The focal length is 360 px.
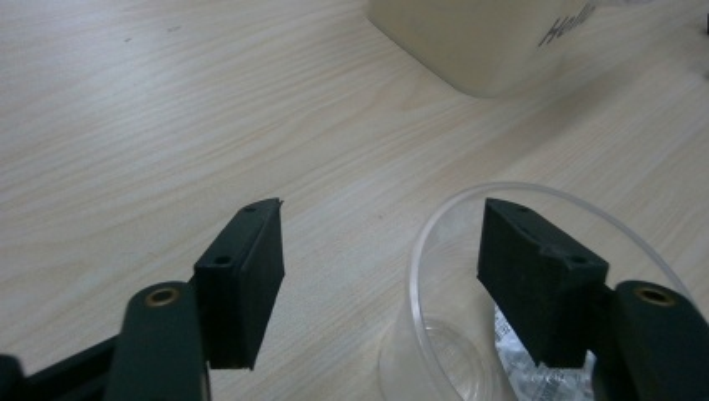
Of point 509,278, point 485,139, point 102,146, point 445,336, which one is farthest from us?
point 485,139

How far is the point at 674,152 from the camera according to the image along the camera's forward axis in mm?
264

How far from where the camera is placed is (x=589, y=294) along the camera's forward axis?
0.230 feet

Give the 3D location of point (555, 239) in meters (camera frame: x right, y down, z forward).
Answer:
(0.044, 0.009, 0.079)

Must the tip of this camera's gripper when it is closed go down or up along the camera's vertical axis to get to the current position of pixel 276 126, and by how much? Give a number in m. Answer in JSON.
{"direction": "up", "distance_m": 0.054}

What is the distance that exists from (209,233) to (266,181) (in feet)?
0.137

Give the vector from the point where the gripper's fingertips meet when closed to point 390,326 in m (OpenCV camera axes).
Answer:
(0.007, 0.051, 0.055)

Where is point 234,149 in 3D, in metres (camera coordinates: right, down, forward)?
(-0.070, -0.030, 0.213)

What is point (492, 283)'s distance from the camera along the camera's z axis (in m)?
0.097

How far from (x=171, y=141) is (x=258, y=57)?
93 mm

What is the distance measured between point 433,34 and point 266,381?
0.242m

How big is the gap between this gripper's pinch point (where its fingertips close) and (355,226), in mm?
82

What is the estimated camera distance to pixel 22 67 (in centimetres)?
22.6

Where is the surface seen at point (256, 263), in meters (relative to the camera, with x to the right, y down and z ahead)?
(-0.022, 0.014, 0.081)

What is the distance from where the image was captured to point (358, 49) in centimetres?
28.2

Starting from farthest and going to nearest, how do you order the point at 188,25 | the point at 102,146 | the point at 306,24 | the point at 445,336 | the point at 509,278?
the point at 306,24 > the point at 188,25 > the point at 102,146 > the point at 445,336 > the point at 509,278

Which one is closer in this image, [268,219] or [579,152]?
[268,219]

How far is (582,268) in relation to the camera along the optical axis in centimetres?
6.8

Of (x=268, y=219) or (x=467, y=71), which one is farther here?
(x=467, y=71)

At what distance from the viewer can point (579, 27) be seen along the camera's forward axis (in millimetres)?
278

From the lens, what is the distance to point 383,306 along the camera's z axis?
17.3 centimetres

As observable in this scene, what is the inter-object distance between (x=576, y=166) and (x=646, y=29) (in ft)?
0.793

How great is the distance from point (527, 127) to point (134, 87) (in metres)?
0.265

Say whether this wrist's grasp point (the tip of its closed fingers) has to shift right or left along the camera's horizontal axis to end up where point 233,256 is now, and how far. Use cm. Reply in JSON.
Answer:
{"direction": "left", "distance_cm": 3.4}

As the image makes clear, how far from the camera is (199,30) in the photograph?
269mm

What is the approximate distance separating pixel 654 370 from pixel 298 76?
0.813 feet

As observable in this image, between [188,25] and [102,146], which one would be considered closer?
[102,146]
